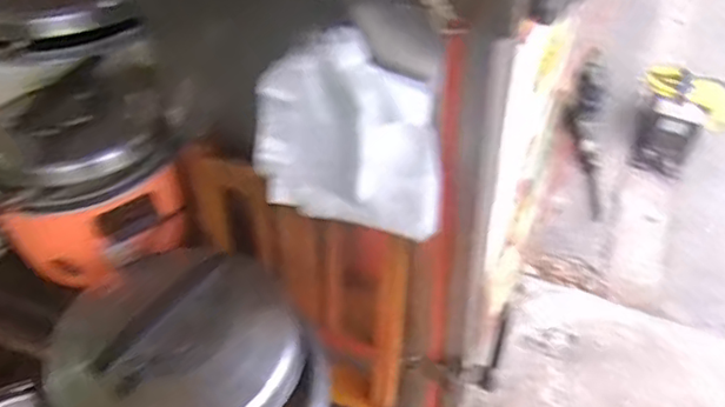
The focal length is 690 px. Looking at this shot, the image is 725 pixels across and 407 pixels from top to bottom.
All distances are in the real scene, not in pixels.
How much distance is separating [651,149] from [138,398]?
1.820 metres

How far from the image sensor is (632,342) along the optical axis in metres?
1.649

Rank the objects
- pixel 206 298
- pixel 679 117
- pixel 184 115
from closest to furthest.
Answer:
pixel 206 298 < pixel 184 115 < pixel 679 117

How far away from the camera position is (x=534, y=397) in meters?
1.566

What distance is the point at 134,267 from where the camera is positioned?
40.45 inches

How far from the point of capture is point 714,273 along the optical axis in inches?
77.77

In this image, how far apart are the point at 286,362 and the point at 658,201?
1598 millimetres

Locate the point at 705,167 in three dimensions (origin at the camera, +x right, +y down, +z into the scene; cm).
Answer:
(109.4, -11.4, 220.3)

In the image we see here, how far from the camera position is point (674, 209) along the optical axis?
211.0 cm

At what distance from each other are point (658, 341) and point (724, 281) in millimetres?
455

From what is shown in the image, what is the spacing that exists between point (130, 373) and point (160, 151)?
327 millimetres

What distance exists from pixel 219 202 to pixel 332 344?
0.897ft

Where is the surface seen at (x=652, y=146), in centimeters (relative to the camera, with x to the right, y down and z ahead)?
(90.9, -17.9, 216.3)

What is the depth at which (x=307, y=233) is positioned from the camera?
0.984 meters

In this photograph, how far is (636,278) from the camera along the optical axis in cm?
191.1

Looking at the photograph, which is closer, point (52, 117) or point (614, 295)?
point (52, 117)

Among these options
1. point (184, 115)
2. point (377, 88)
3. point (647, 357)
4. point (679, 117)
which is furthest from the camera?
point (679, 117)

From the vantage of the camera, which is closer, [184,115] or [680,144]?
[184,115]

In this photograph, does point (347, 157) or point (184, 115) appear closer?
point (347, 157)

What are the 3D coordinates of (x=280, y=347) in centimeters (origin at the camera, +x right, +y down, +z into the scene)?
(-11.1, 19.5, 93.6)

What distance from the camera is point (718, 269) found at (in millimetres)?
1984

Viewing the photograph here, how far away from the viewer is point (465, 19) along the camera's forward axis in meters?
0.710

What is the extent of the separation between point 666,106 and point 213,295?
1.769 metres
